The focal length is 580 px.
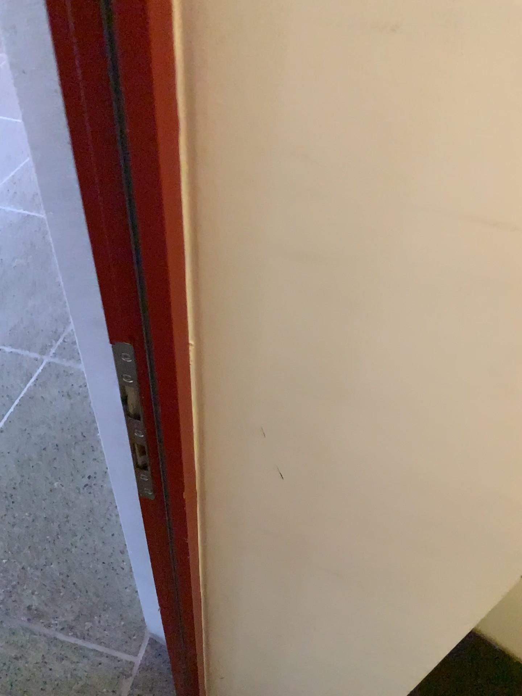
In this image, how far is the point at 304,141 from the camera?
29cm

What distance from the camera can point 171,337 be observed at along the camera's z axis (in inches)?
15.3

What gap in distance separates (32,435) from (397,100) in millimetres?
1587

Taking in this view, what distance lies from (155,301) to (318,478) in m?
0.23

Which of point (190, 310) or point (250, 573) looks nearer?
point (190, 310)

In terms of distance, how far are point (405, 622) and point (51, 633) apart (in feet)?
3.09

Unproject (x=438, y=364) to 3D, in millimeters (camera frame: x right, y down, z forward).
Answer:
(113, 15, 371)

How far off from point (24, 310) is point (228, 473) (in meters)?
1.66

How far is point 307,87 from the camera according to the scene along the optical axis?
0.89ft

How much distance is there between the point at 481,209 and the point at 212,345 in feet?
0.68

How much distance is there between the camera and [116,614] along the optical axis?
1316 millimetres

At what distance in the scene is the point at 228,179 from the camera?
318mm

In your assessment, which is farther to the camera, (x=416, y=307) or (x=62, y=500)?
(x=62, y=500)

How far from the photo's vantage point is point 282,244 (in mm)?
341

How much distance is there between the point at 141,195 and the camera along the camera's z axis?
1.03ft

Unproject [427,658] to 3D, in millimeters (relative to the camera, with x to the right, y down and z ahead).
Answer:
(208, 396, 726)

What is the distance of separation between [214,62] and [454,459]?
12.5 inches

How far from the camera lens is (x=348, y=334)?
0.38 m

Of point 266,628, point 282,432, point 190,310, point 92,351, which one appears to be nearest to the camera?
point 190,310

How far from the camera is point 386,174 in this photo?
291mm

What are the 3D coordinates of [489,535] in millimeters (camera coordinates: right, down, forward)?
(194, 165, 492)

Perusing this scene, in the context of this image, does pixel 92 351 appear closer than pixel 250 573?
Yes

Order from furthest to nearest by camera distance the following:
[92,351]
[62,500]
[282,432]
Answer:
1. [62,500]
2. [92,351]
3. [282,432]
